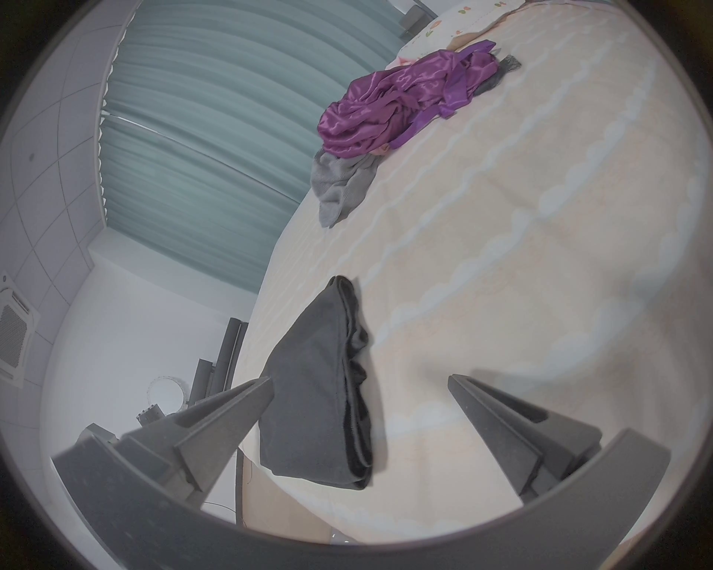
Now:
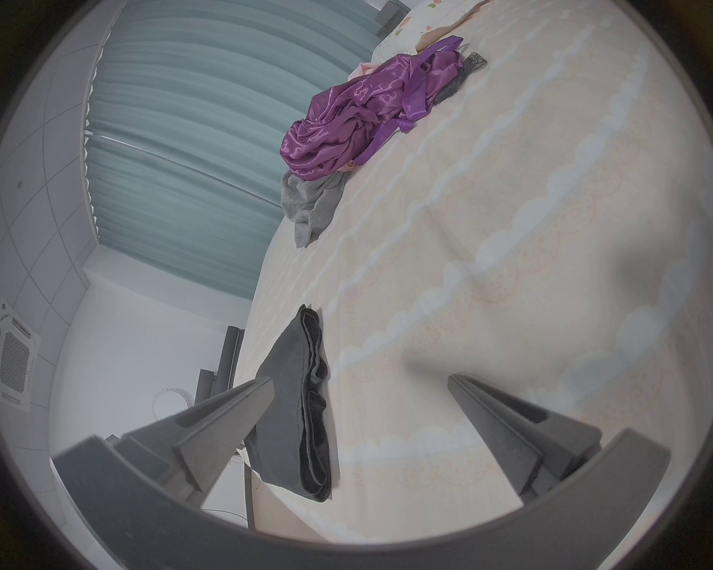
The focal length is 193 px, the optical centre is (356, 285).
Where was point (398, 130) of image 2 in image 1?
[437, 117]
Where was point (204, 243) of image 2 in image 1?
[213, 232]
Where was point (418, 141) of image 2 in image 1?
[461, 124]
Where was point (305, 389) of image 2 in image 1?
[345, 356]
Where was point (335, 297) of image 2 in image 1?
[378, 262]
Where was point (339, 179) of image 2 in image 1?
[372, 161]
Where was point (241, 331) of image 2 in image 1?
[243, 323]
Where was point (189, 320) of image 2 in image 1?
[192, 309]
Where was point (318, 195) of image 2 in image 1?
[351, 173]
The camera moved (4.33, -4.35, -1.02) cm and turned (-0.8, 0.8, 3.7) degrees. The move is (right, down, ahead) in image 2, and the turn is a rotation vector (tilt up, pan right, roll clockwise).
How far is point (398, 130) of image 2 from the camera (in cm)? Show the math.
In image 1: (437, 117)
Lens distortion: too large to triangulate
Estimated depth ~ 23.7 cm
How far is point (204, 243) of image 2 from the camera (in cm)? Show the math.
In image 1: (213, 232)
Lens distortion: too large to triangulate
Estimated depth ~ 174.7 cm
